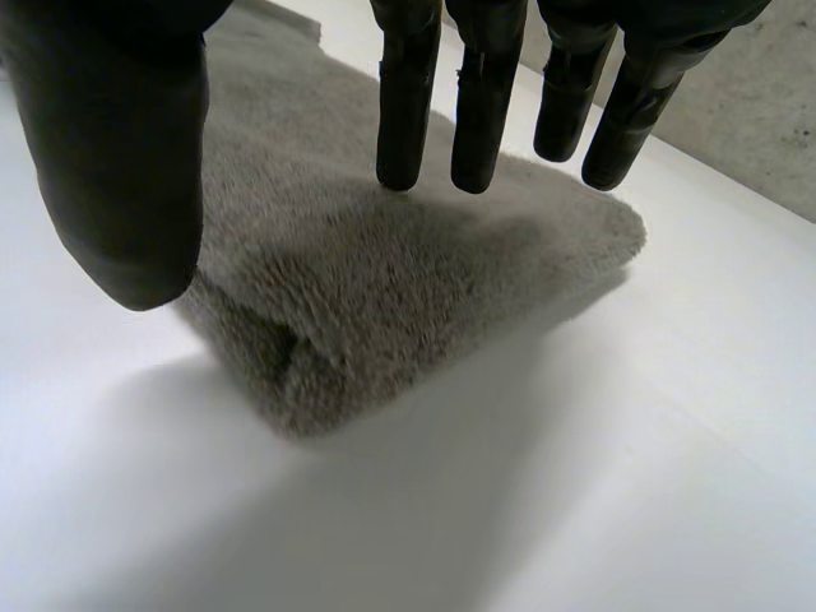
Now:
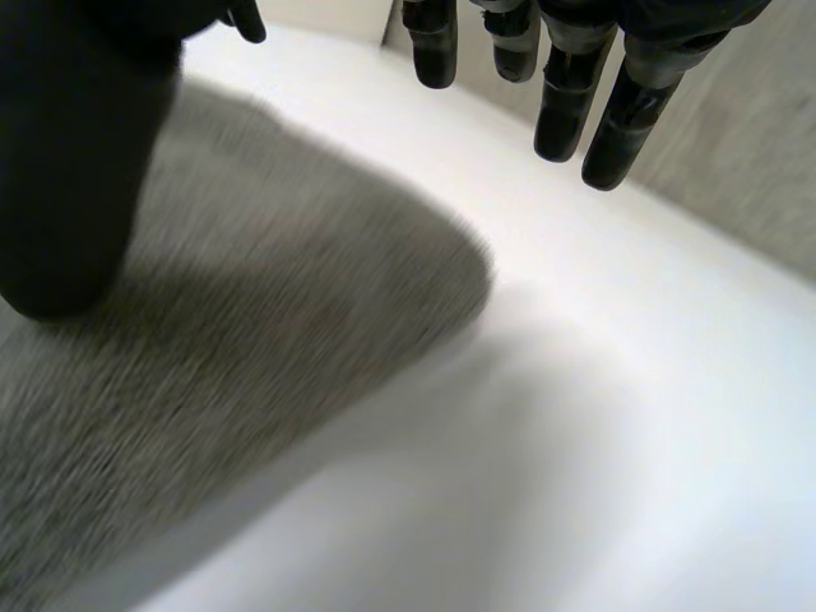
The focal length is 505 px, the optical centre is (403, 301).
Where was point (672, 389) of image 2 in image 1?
[650, 259]
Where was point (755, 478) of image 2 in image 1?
[713, 317]
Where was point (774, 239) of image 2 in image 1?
[731, 155]
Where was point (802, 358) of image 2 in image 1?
[751, 244]
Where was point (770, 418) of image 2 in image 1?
[725, 281]
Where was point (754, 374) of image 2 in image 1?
[713, 252]
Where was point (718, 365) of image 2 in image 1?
[685, 244]
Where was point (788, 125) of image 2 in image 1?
[745, 49]
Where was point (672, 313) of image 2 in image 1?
[647, 207]
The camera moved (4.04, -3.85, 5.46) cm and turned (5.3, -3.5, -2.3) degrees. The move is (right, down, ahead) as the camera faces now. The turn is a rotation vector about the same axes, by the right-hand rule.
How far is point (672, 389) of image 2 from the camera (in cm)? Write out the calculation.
Same point in image 1: (650, 259)
Lens distortion: small
Corrected for the turn = (650, 259) rotated by (-5.3, 3.5, 2.3) degrees = (689, 316)
Parallax in y = 316 - 389 = -73 px
Pixels from centre = 316 - 301 = 15 px
Depth = (focal length * move down - pixels from centre * move ahead) / parallax = (505 * (-3.85) - 15 * 5.46) / (-73) = (-1944.25 - 81.9) / (-73) = -2026.15 / (-73) = 27.8 cm
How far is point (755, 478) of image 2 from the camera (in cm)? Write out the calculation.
Same point in image 1: (713, 317)
Lens distortion: small
Corrected for the turn = (713, 317) rotated by (-5.3, 3.5, 2.3) degrees = (758, 379)
Parallax in y = 379 - 478 = -99 px
Pixels from centre = 379 - 301 = 78 px
Depth = (focal length * move down - pixels from centre * move ahead) / parallax = (505 * (-3.85) - 78 * 5.46) / (-99) = (-1944.25 - 425.88) / (-99) = -2370.13 / (-99) = 23.9 cm
